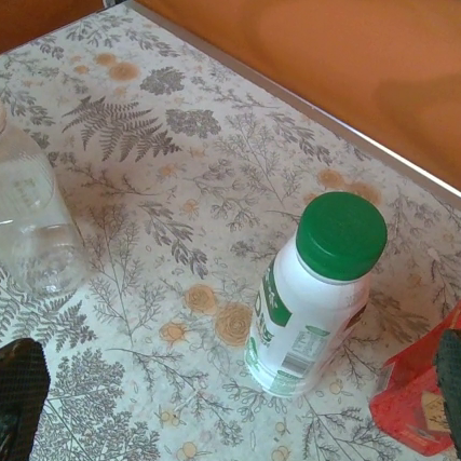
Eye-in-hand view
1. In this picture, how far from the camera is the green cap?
18.8 cm
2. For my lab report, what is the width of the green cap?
3.8 cm
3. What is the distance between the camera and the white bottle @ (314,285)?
20.3 cm
